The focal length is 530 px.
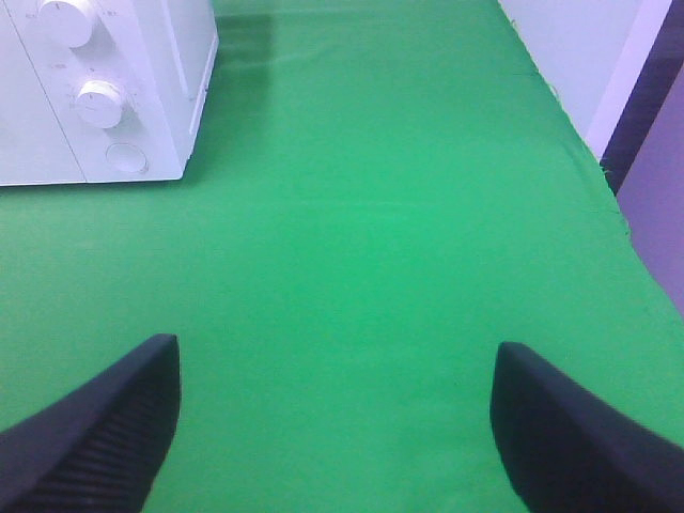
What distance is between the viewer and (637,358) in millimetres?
393

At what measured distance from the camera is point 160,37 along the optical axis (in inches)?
18.48

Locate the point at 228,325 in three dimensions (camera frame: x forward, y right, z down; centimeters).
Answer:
(41.8, -9.0, 6.9)

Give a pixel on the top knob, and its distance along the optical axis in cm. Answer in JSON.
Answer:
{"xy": [66, 16], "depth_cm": 39.0}

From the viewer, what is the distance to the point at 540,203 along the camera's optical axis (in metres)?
0.510

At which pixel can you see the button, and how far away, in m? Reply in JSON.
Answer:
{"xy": [126, 158], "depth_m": 0.501}

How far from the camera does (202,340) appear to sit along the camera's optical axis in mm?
410

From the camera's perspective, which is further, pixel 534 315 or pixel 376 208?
pixel 376 208

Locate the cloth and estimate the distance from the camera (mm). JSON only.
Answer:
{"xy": [363, 235], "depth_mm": 482}

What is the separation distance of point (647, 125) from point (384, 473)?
3.454 ft

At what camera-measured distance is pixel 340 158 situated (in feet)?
1.839

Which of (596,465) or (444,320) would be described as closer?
(596,465)

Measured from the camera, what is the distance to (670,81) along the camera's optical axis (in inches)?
41.46

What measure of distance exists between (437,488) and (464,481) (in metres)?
0.018

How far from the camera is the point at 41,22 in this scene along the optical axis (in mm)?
393

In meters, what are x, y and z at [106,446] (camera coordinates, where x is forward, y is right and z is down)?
(0.082, -0.036, 0.032)

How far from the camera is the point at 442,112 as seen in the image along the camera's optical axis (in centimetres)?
61.5

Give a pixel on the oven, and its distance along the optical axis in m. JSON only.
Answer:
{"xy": [160, 64], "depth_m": 0.467}

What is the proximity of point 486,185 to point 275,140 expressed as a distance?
22.9 cm

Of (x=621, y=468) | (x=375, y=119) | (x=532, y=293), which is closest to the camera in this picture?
(x=621, y=468)

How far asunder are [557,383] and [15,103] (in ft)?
1.637
